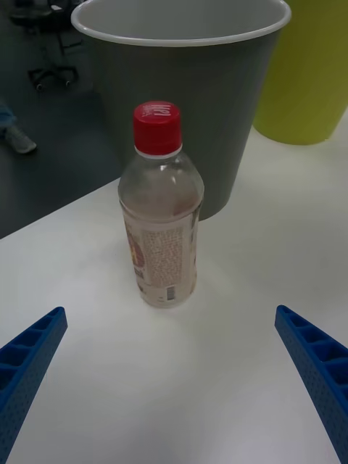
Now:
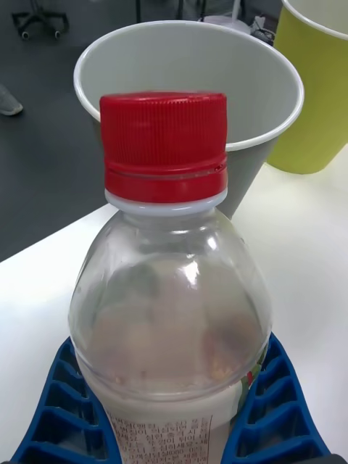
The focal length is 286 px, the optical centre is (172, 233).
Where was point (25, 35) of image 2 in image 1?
[39, 87]
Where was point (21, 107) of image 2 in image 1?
[35, 145]
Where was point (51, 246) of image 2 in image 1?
[55, 220]
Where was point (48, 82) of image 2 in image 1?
[59, 123]
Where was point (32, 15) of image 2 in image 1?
[46, 70]
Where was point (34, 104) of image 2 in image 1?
[47, 142]
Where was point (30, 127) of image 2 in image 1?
[43, 162]
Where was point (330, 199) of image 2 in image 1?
[336, 163]
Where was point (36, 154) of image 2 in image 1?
[49, 184]
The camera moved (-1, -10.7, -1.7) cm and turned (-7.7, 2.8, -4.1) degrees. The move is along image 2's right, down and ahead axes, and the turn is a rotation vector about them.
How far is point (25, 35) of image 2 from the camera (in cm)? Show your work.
In image 1: (39, 87)
Lens distortion: small
Without the rotation = (39, 87) rotated by (7.7, -2.8, 4.1) degrees = (23, 19)
Parallax in y = 19 - 35 = -16 px
Pixels from centre = 19 - 233 = -214 px
Depth = (focal length · move down - pixels from centre · move ahead) / parallax = (286 · (-10.7) - (-214) · (-1.7)) / (-16) = (-3060.2 - 363.8) / (-16) = -3424 / (-16) = 214.0 cm
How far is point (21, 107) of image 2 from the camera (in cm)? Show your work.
In image 1: (35, 145)
Lens distortion: small
Without the rotation = (35, 145) rotated by (7.7, -2.8, 4.1) degrees = (18, 87)
Parallax in y = 87 - 107 = -20 px
Pixels from centre = 87 - 233 = -146 px
Depth = (focal length · move down - pixels from centre · move ahead) / parallax = (286 · (-10.7) - (-146) · (-1.7)) / (-20) = (-3060.2 - 248.2) / (-20) = -3308.4 / (-20) = 165.4 cm
